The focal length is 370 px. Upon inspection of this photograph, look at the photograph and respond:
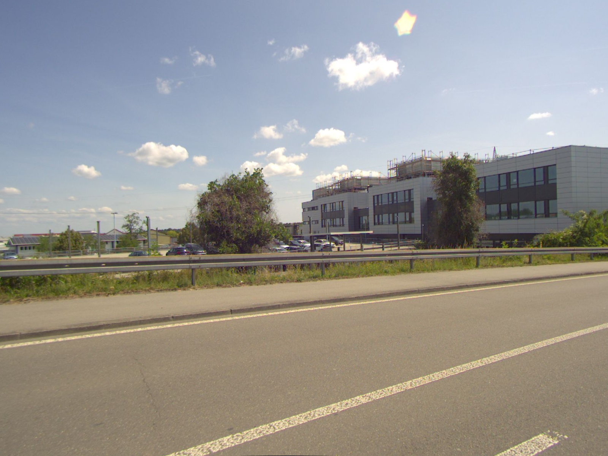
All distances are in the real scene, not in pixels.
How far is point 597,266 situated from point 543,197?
41.9 m

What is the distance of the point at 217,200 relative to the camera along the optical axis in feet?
41.3

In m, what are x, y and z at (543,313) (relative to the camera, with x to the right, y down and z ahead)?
(4.27, 1.48, 6.89)

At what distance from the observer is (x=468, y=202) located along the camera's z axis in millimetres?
19653

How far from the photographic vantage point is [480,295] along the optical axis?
8.63 meters

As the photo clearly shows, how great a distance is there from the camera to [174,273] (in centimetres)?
934

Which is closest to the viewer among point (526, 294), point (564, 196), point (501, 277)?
point (526, 294)

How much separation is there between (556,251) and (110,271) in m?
21.7

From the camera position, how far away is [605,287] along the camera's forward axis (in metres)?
10.4

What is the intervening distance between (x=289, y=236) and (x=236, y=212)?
6.42 feet

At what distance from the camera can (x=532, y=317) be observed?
6489mm

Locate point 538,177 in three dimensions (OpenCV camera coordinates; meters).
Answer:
(31.68, -6.60, 52.21)

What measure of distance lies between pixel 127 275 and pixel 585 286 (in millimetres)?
11878

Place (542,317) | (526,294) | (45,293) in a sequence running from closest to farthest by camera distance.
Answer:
1. (542,317)
2. (45,293)
3. (526,294)

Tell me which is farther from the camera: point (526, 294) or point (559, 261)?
point (559, 261)

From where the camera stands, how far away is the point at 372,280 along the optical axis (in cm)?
1023

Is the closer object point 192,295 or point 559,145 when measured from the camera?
point 192,295

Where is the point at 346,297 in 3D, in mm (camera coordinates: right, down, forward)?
(890, 1429, 8059)

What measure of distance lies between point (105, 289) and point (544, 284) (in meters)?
11.4

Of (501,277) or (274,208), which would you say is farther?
(274,208)

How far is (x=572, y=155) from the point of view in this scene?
49049 millimetres

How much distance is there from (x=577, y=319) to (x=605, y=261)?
14.4m

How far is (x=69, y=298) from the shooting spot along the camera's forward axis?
22.9 feet
